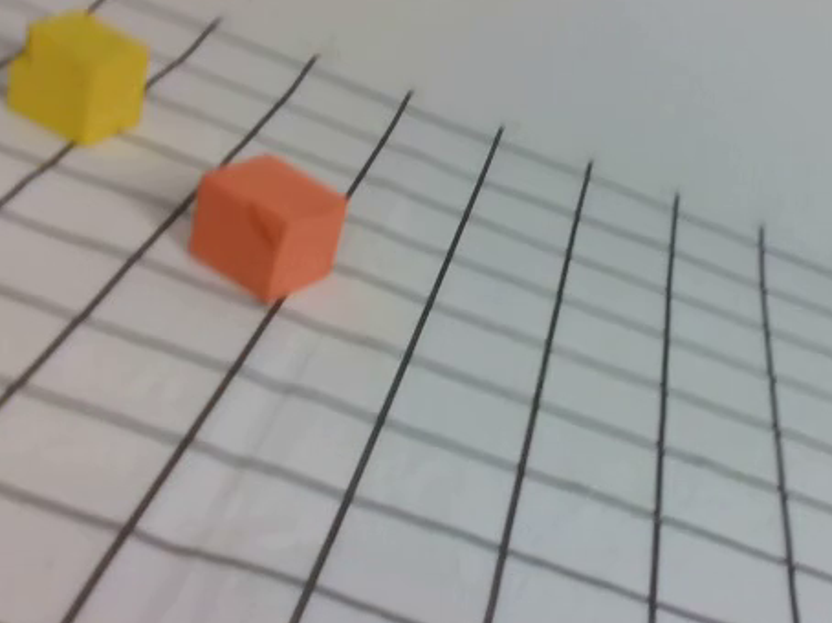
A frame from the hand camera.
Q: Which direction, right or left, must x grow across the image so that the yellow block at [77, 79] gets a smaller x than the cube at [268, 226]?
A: Right.
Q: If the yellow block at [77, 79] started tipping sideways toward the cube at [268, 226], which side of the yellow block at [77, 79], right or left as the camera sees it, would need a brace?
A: Right.
